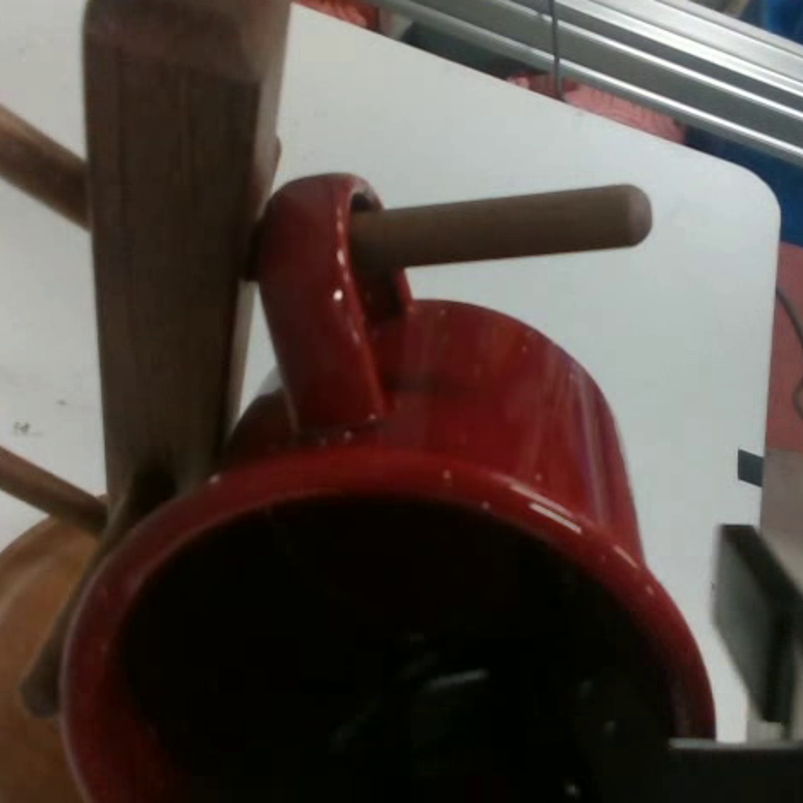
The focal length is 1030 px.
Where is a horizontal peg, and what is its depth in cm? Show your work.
Location: (500, 225)
Edges: (352, 249), (652, 217)
Apparent span = √((652 − 352)² + (249 − 217)²) = 302 px
Physical span ≈ 4.6 cm
Depth = focal length × physical span ÷ apparent span = 1030 × 4.6 ÷ 302 = 15.7 cm
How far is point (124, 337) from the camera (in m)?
0.17
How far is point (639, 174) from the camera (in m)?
0.60
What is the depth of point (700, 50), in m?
0.77
